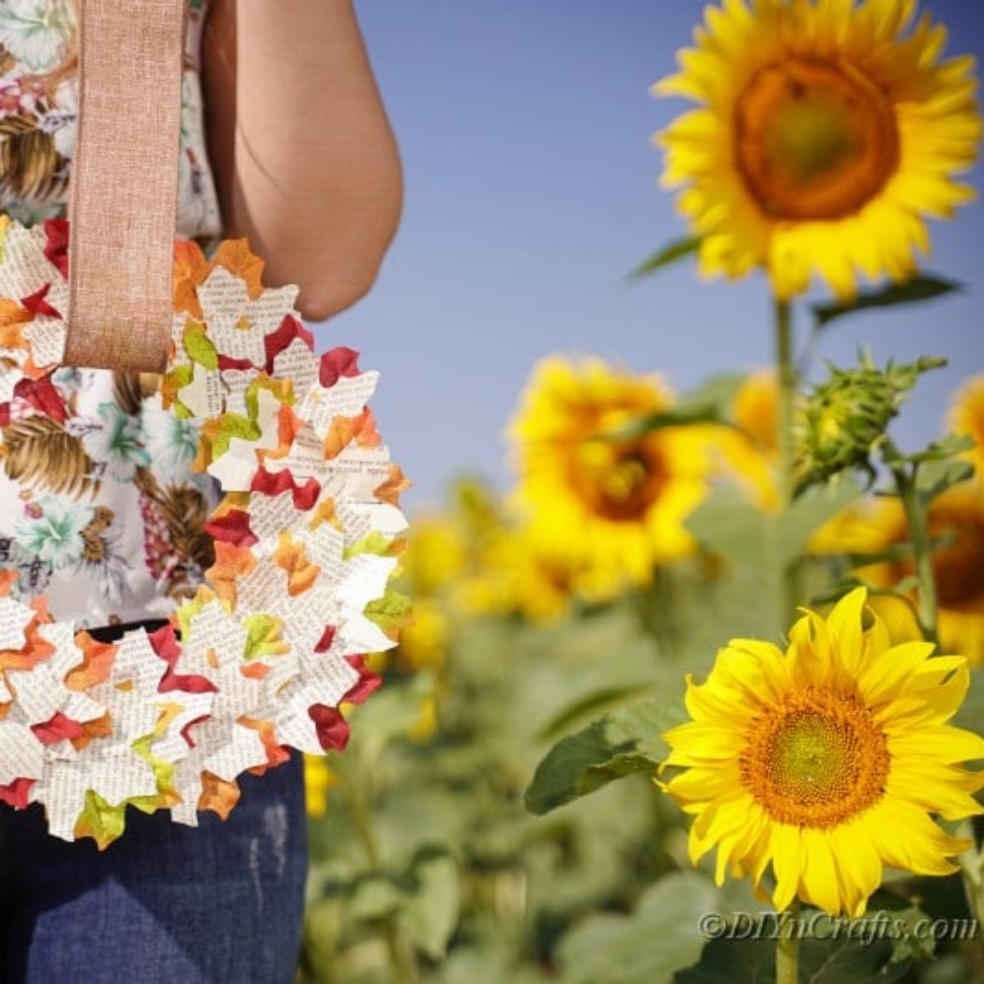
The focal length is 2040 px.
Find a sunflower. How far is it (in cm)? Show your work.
Position in the image: (828, 759)
Edges: (669, 792), (979, 737)
Apparent size = sqrt((979 - 669)**2 + (792 - 737)**2) = 315 px
Real size ~ 17.3 cm
Depth = focal length * real size / apparent size = 2040 * 17.3 / 315 = 112.0 cm
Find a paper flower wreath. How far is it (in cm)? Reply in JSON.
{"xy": [4, 643], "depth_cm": 107.1}
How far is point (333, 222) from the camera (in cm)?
120.9
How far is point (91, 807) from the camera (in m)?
1.068
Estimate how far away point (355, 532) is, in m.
1.107
